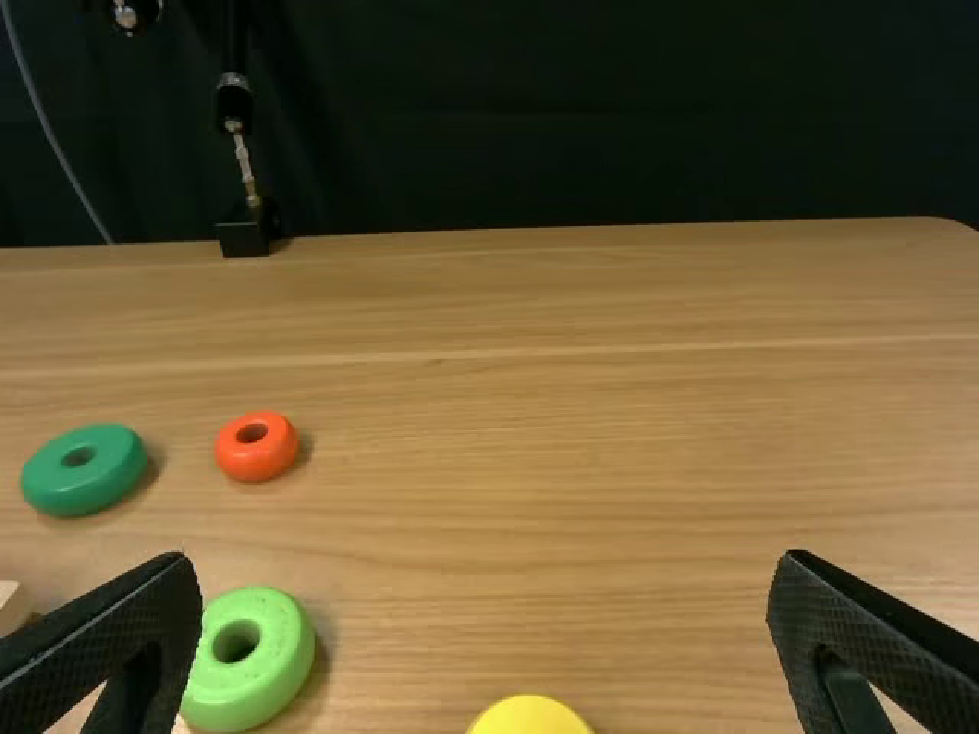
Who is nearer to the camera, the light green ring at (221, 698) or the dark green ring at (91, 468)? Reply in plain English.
The closer one is the light green ring.
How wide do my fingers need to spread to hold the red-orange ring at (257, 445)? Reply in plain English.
Around 0.042 meters across.
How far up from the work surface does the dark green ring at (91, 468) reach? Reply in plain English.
It stands 0.020 meters high.
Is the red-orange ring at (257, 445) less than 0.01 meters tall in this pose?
No.
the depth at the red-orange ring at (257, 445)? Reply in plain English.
The camera is 0.315 meters from the red-orange ring at (257, 445).
